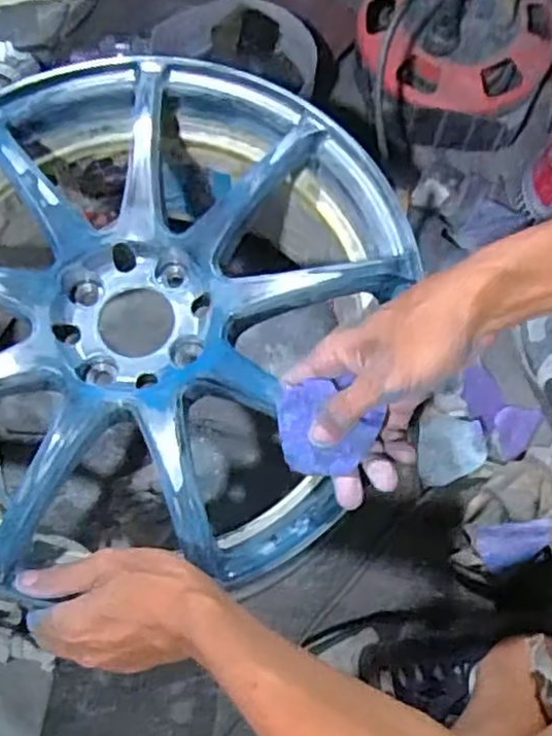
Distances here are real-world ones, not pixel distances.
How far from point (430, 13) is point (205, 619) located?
63.6cm

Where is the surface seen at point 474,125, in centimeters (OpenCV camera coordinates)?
(20.1, -24.5, 74.1)

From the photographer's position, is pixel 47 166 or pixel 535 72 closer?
pixel 47 166

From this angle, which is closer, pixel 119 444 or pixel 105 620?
pixel 105 620

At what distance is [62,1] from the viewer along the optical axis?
2.778 feet

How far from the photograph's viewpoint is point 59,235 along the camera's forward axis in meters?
0.56

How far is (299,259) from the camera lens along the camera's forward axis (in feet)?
2.40

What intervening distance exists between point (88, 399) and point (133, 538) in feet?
0.64

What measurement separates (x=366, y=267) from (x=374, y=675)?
330mm

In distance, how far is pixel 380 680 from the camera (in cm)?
57.8

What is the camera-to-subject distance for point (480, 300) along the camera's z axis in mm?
386

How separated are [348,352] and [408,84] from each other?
0.45 metres

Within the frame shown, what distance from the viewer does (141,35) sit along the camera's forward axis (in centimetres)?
82.7

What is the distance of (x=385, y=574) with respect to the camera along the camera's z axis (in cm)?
65.1

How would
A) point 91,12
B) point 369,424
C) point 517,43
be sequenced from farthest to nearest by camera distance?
point 91,12, point 517,43, point 369,424

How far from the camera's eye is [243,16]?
29.33 inches

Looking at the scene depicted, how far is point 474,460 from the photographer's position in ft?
2.21

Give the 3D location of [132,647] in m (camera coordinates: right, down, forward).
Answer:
(-0.088, 0.172, 0.428)

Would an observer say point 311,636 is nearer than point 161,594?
No

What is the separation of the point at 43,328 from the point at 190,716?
36.5cm

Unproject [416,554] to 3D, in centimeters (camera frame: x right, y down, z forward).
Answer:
(13.1, 17.4, 65.5)

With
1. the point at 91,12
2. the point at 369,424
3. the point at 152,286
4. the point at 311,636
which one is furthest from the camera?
the point at 91,12

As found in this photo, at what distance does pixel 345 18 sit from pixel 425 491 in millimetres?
540
